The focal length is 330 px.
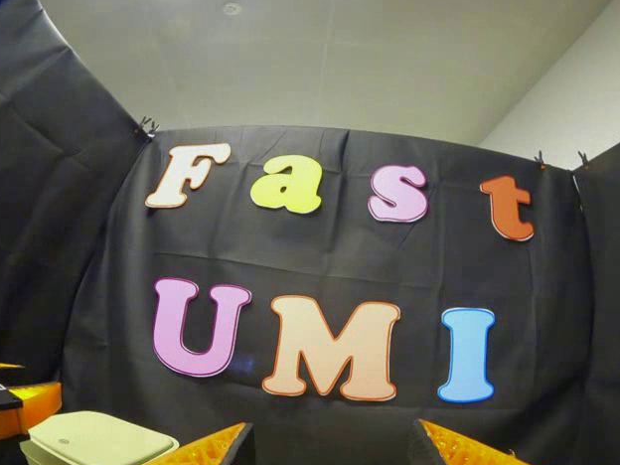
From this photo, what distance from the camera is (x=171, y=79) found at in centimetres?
197.1

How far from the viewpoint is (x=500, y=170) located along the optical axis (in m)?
1.100

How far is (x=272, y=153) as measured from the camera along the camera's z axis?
47.11 inches

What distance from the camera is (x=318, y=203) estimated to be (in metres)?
1.065

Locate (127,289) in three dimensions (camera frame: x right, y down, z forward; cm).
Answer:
(-59.3, 17.6, 93.0)

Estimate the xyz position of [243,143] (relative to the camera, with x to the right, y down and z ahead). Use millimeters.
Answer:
(-256, -408, 1241)

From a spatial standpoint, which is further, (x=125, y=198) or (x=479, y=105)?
(x=479, y=105)

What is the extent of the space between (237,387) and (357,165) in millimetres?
903

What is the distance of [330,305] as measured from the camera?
34.97 inches

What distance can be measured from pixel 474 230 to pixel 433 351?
46.6 centimetres

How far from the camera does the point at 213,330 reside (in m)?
0.863

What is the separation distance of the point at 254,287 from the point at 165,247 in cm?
35.4

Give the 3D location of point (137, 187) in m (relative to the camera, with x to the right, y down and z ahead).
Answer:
(-0.680, -0.241, 1.180)

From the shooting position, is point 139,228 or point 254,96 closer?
point 139,228

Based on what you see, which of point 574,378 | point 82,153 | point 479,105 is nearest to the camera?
point 574,378

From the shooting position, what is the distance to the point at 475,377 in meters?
0.739

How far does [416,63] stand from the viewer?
1.929 metres

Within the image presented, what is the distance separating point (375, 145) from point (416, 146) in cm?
15.9

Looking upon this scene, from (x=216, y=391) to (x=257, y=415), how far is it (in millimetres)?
142

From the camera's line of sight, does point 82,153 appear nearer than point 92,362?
No

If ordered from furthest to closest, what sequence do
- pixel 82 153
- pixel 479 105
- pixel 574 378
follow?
1. pixel 479 105
2. pixel 82 153
3. pixel 574 378

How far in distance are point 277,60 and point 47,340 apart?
7.013ft

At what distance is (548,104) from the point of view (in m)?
1.709
